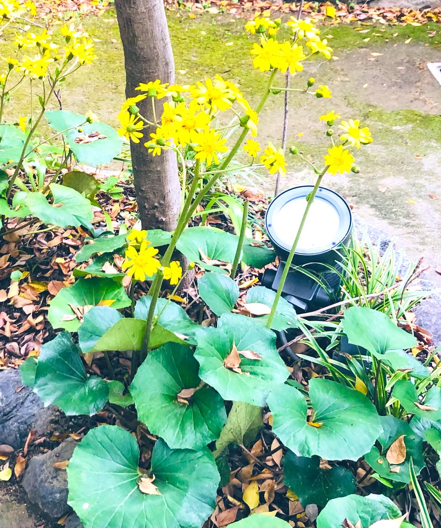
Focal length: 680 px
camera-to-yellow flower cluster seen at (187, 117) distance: 83.4 cm
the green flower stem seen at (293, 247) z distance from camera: 102.3 cm
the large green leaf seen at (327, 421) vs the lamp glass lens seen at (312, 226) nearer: the large green leaf
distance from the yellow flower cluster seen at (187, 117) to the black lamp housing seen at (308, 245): 47.9 cm
